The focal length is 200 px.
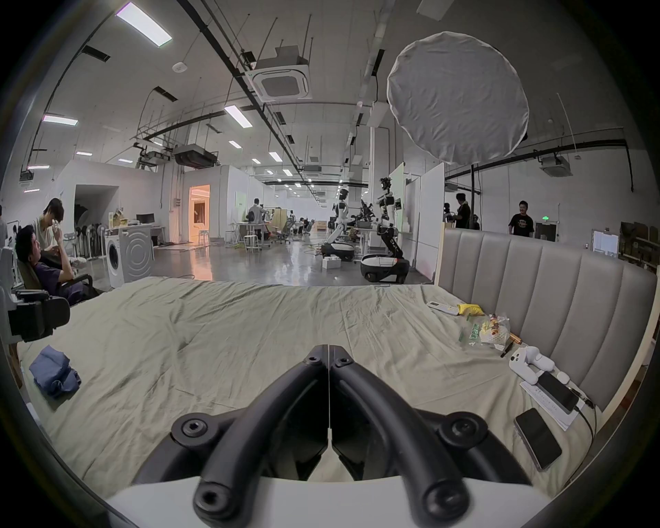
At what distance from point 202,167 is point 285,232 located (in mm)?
4290

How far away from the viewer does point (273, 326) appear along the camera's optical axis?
60.7 cm

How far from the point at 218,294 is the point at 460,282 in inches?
46.59

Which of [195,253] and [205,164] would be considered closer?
[195,253]

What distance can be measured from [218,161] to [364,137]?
5.602 metres

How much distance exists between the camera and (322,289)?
991mm

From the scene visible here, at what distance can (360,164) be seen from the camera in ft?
22.197

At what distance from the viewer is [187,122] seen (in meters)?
3.350

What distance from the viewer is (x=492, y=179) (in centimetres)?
509.3

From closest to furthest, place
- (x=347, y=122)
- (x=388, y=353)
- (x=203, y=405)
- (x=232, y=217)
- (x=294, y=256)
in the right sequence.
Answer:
(x=203, y=405) < (x=388, y=353) < (x=294, y=256) < (x=347, y=122) < (x=232, y=217)

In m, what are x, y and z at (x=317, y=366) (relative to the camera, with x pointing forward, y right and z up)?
(0.083, -0.006, -0.048)

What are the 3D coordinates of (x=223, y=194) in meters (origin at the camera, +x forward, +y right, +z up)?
(6.137, -3.896, 2.548)

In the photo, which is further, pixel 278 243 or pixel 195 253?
pixel 278 243

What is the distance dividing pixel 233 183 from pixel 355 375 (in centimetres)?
788.0

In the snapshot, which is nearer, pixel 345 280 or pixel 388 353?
pixel 388 353

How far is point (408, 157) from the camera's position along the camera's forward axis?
5735 mm

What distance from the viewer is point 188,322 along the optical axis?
1.795ft

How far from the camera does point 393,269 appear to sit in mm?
2630

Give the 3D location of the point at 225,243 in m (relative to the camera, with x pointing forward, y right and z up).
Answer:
(6.231, -3.686, 0.722)

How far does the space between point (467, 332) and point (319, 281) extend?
244.5 centimetres

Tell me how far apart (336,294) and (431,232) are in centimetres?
242.9

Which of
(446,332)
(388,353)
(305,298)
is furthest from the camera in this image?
(305,298)

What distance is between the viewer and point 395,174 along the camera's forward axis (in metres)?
3.902
